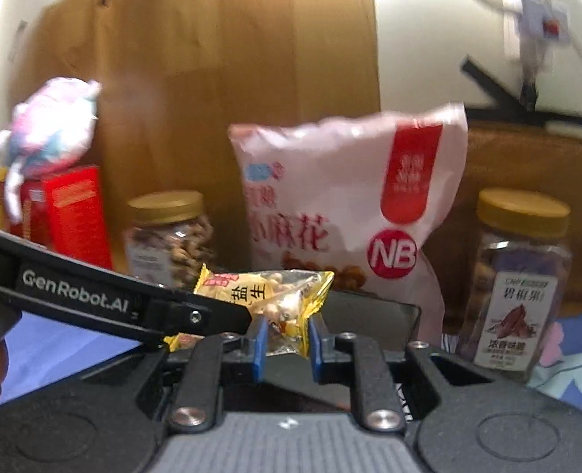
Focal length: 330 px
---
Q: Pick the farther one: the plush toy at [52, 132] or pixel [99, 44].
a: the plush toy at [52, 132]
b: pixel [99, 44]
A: b
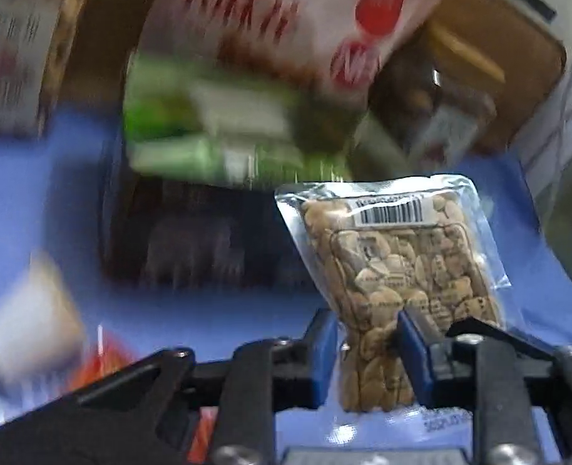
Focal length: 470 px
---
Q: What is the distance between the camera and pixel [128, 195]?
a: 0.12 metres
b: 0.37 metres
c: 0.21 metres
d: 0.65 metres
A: c
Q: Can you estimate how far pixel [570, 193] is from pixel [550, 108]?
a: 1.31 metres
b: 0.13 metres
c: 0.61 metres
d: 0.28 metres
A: b
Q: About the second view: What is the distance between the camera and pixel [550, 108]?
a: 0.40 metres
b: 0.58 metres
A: b
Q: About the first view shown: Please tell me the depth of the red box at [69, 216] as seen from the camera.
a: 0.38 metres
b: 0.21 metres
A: a
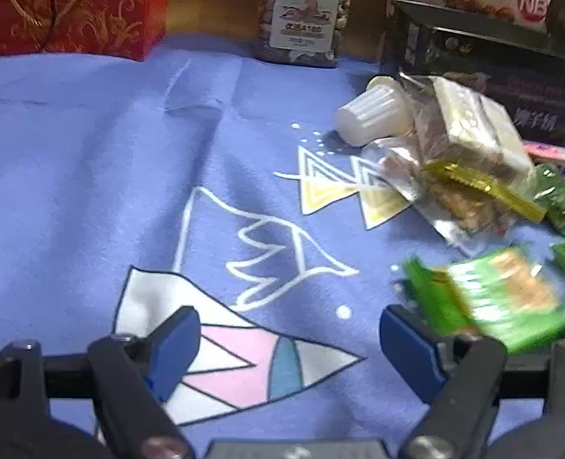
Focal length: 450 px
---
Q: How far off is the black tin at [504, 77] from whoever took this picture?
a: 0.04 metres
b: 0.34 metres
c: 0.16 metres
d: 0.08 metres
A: b
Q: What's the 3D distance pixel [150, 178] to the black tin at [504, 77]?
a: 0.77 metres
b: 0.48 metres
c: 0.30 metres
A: c
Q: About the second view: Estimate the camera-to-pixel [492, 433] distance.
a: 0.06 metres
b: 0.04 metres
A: a
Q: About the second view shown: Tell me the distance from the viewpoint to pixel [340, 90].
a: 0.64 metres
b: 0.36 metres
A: b
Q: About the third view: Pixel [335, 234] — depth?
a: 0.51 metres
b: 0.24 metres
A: b
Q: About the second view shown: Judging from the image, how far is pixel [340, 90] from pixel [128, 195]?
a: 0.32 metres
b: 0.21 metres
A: b
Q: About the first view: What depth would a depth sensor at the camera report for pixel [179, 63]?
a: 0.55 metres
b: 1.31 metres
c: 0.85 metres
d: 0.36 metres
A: d
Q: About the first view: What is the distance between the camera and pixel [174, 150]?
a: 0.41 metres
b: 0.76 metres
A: a
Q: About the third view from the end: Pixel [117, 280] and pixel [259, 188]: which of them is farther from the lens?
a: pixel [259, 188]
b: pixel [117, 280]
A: a
